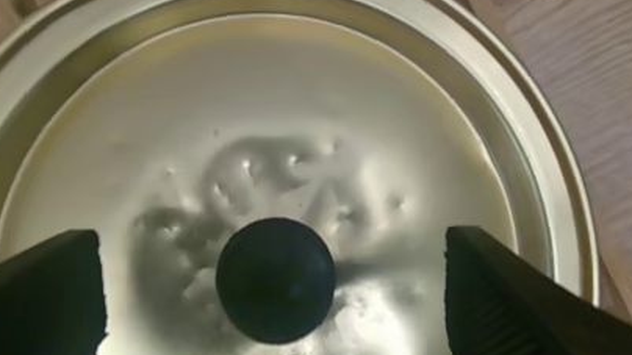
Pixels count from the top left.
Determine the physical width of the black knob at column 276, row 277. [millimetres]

25 millimetres

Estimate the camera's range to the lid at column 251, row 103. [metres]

0.155 metres

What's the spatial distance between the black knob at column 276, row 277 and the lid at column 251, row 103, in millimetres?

48 millimetres

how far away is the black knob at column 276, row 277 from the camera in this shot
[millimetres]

123 millimetres

